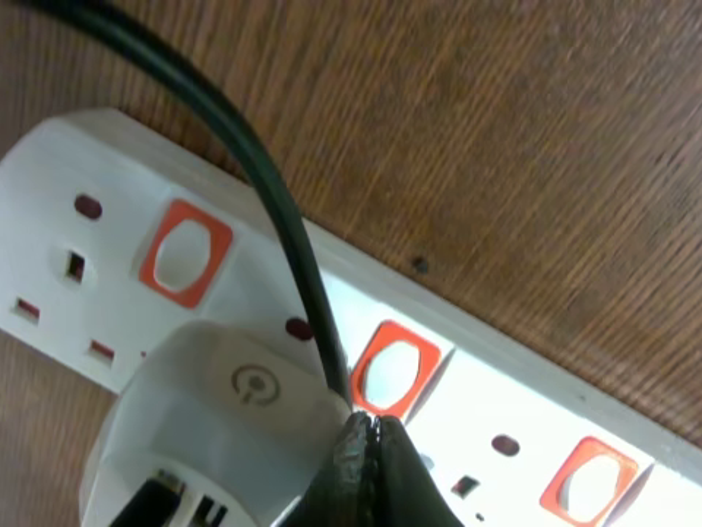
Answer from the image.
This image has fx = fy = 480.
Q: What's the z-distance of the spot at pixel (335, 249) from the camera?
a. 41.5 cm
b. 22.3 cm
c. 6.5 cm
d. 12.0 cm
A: d.
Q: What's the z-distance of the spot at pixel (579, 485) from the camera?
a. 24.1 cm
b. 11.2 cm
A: b.
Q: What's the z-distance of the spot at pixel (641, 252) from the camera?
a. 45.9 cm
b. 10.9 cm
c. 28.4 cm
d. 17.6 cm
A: b.
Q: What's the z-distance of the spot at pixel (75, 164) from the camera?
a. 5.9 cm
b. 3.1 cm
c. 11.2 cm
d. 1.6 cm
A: c.
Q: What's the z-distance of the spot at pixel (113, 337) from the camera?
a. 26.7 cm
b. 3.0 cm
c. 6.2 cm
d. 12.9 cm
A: d.
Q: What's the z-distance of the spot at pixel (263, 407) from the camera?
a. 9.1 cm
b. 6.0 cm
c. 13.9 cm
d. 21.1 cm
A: a.
